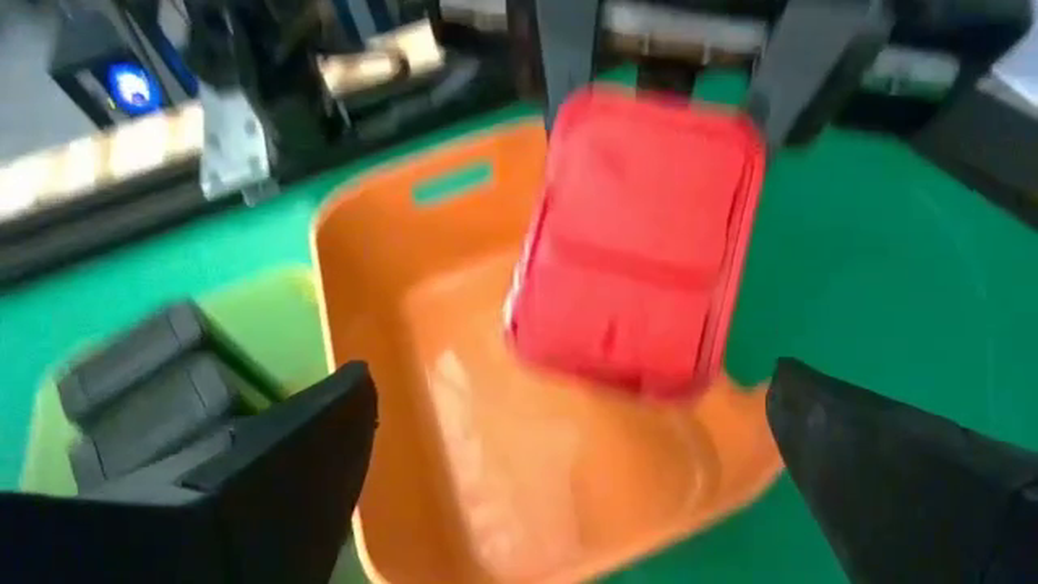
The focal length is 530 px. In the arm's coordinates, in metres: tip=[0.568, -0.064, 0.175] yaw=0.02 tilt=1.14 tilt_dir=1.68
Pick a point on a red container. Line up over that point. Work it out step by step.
Red container: pixel (621, 300)
Spot straight below the gripper: (572, 389)
Gap right in the picture ≈ 0.013 m
Gap up in the picture ≈ 0.013 m
Picture right, in the arm's axes = (cos(yaw), sin(yaw)) = (cos(0.02), sin(0.02)) = (1.000, 0.020)
Picture up, in the arm's axes = (-sin(yaw), cos(yaw)) = (-0.020, 1.000)
Move = gap right × picture right + gap up × picture up = 0.013 × (1.000, 0.020) + 0.013 × (-0.020, 1.000) = (0.013, 0.013) m
Goal = tip + move = (0.568, -0.064) + (0.013, 0.013) = (0.581, -0.051) m
Length of the move = √(0.013² + 0.013²) = 0.018 m
Already lined up (within 0.02 m)? 0.018 < 0.02, so yes
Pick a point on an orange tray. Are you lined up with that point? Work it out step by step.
Orange tray: pixel (542, 477)
Spot straight below the gripper: (572, 389)
Gap right in the picture ≈ -0.030 m
Gap up in the picture ≈ 0.048 m, ignoring height (the point only appears below the landing spot because of the viewpoint)
Picture right, in the arm's axes = (cos(yaw), sin(yaw)) = (cos(0.02), sin(0.02)) = (1.000, 0.020)
Picture up, in the arm's axes = (-sin(yaw), cos(yaw)) = (-0.020, 1.000)
Move = gap right × picture right + gap up × picture up = -0.030 × (1.000, 0.020) + 0.048 × (-0.020, 1.000) = (-0.031, 0.047) m
Goal = tip + move = (0.568, -0.064) + (-0.031, 0.047) = (0.537, -0.017) m
Length of the move = √((-0.031)² + 0.047²) = 0.056 m
Lined up (within 0.02 m)? 0.056 ≥ 0.02, so no
